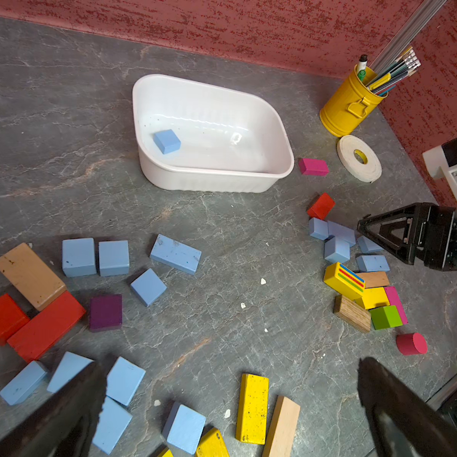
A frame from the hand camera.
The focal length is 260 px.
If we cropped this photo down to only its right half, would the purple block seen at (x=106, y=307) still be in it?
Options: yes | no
no
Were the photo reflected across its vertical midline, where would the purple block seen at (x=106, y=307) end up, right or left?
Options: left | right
right
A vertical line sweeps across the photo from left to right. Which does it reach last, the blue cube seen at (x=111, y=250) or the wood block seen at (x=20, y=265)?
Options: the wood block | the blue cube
the blue cube
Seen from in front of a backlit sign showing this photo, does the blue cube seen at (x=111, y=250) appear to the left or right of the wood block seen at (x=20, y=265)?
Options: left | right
right
